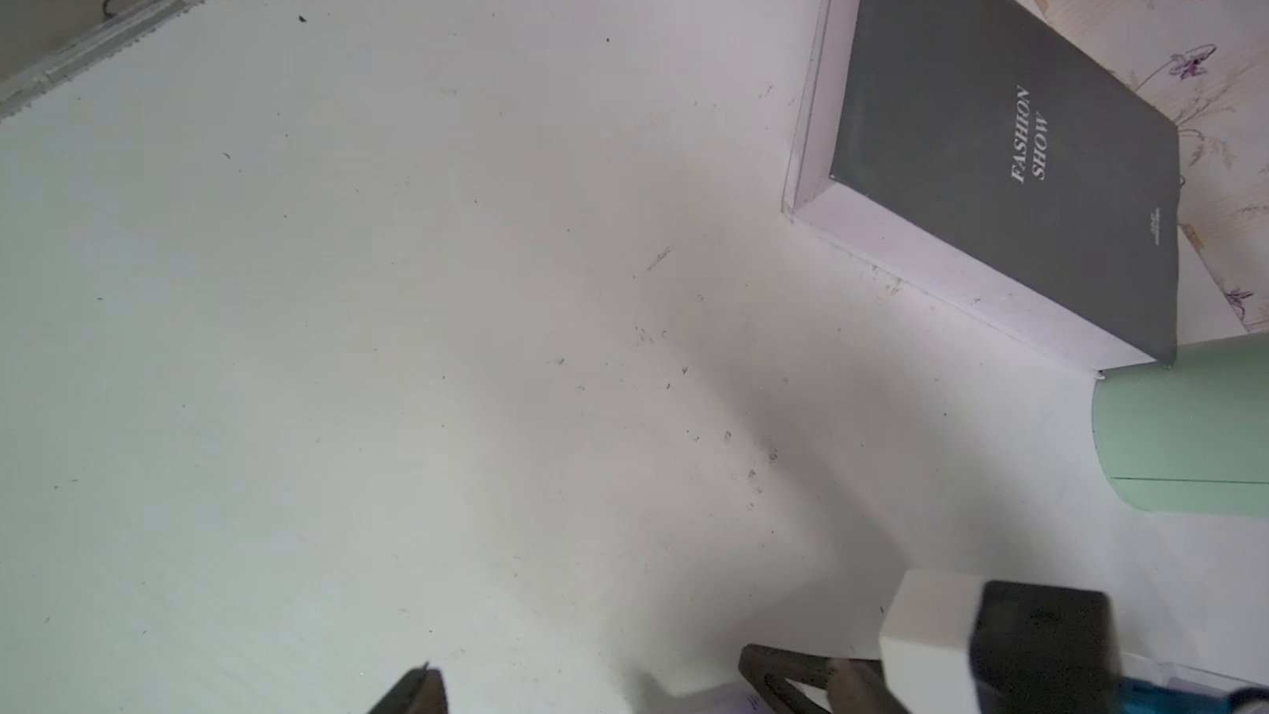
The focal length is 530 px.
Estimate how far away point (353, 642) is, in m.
0.198
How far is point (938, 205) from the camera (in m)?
0.274
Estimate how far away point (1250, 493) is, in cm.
30.2
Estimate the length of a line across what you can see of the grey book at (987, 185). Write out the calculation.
Physical size ~ 17.9 cm
Endpoints: (930, 291), (1066, 39)
Size in pixels = sqrt((1066 - 930)**2 + (291 - 39)**2) = 286 px
